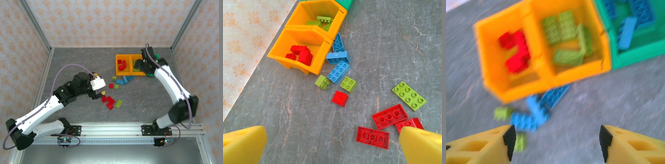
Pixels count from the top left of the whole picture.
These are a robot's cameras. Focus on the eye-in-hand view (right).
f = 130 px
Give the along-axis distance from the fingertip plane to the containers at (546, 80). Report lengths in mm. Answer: 167
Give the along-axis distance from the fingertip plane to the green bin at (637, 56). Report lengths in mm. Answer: 164
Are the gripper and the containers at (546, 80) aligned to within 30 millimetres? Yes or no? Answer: No.
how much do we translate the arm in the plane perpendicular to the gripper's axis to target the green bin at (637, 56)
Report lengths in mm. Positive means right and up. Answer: (144, 8)
